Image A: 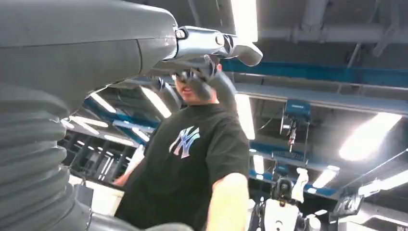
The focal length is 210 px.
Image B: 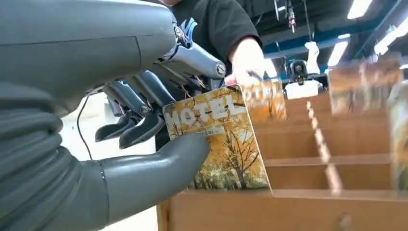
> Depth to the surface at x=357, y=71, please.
17.1 centimetres.
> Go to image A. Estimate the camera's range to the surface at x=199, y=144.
66.2 centimetres.
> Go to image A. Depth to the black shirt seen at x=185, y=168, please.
65.0 centimetres.
